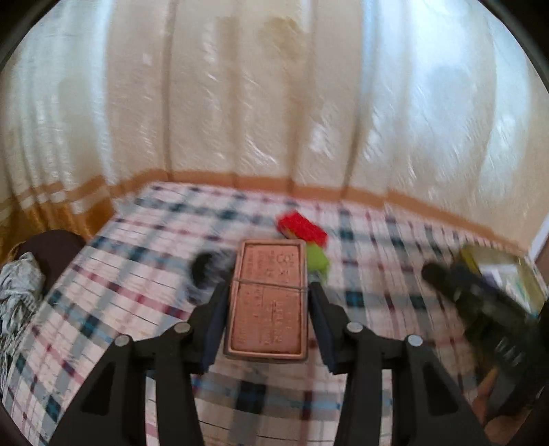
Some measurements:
What's the distance between the plaid cloth located at column 137, row 274 and the green cube located at column 317, row 259? It comes to 19.1 cm.
The pink box: how wide? Around 4.2 cm across.
How long would a straight line from the pink box located at column 268, row 298 to the red brick located at column 302, row 228 be? 15.4 cm or so.
